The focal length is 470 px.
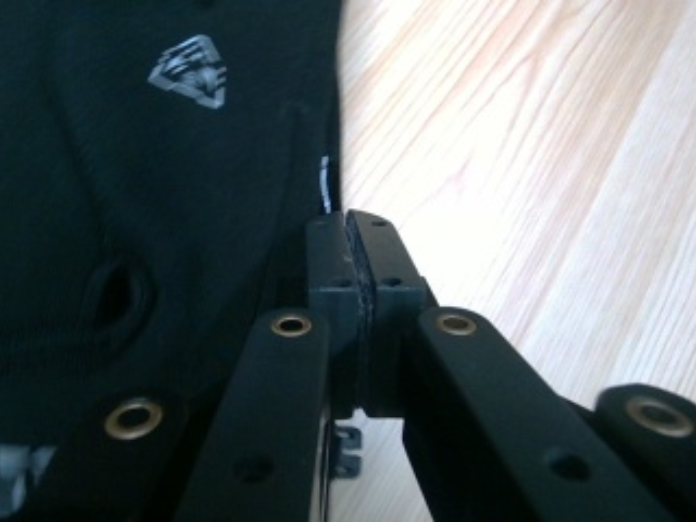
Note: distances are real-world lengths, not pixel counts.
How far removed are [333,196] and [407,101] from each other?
0.044 m

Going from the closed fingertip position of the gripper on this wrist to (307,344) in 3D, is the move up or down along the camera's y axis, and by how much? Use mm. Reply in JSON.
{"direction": "down", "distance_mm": 17}

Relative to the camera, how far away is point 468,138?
0.140 meters

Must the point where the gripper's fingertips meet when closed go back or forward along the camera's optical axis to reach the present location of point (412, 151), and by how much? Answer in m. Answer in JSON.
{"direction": "forward", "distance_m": 0.026}

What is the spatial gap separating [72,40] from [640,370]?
6.71 inches

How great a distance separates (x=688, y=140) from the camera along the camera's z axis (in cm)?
16.5

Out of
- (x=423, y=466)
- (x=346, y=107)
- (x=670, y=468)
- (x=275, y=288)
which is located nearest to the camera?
(x=670, y=468)

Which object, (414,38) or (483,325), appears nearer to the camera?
(483,325)

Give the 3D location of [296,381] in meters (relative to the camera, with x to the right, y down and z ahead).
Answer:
(-0.007, 0.016, 0.063)

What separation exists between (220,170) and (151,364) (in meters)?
0.045

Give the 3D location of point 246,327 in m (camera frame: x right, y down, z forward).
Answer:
(-0.022, 0.014, 0.100)

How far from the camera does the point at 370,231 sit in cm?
10.2

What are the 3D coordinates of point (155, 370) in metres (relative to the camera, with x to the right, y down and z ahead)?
(-0.039, 0.022, 0.094)

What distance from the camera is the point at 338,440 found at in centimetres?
11.1

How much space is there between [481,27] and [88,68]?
0.380ft

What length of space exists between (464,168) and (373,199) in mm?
31

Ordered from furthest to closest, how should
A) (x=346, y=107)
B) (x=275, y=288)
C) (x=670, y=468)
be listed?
(x=346, y=107) > (x=275, y=288) > (x=670, y=468)

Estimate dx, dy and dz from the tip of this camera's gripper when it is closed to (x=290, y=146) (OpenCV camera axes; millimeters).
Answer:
(-11, -23, 5)

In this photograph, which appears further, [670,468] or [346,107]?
[346,107]

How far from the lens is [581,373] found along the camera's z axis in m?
0.135

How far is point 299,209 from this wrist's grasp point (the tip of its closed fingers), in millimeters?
12

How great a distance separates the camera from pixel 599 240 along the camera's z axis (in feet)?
0.479

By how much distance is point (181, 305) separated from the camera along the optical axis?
0.320 feet

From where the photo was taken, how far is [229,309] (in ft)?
0.328

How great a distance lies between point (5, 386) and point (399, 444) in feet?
0.284

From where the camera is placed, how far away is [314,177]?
0.370ft

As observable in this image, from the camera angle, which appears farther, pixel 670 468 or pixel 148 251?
pixel 148 251
